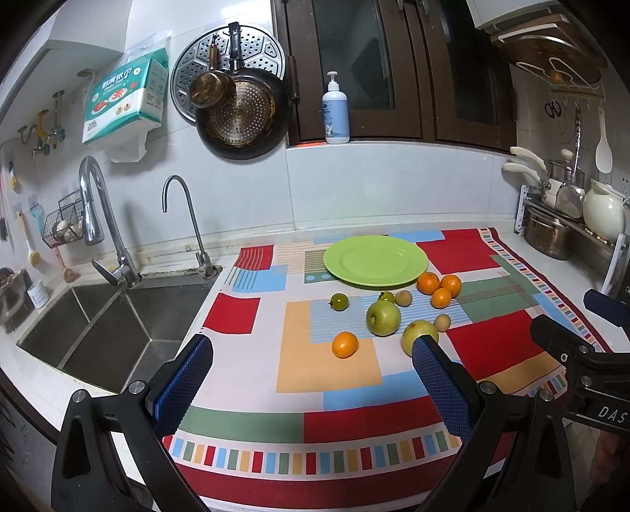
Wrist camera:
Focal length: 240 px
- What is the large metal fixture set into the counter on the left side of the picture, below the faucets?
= Sink
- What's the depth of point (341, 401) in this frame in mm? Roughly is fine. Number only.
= 240
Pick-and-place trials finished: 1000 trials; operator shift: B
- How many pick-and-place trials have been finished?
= 1000 trials
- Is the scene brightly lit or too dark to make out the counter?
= The scene is brightly lit, and the counter is easy to make out.
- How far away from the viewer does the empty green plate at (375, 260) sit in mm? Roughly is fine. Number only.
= 503
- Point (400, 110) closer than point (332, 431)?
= No.
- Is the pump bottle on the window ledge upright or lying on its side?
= The pump bottle is standing upright.
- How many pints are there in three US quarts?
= There are six pints in three US quarts.
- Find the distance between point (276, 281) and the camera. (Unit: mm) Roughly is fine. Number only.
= 478
